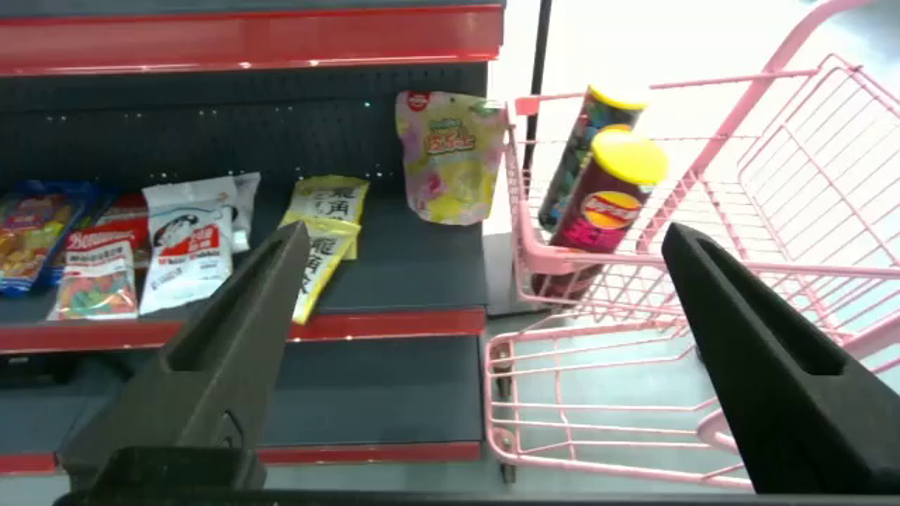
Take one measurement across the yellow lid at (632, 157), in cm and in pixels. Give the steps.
True span ≈ 6.8 cm
Edge pixels: (591, 144), (667, 169)
Span in pixels = sqrt((667 - 591)^2 + (169 - 144)^2) = 80 px
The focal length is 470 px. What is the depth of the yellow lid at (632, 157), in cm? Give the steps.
Depth = focal length * true span / span in pixels = 470 * 6.8 / 80 = 40.0 cm
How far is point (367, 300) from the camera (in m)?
0.681
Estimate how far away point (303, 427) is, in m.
0.961
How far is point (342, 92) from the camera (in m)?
0.724
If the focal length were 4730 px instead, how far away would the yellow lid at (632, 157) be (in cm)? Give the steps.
Depth = focal length * true span / span in pixels = 4730 * 6.8 / 80 = 402.1 cm
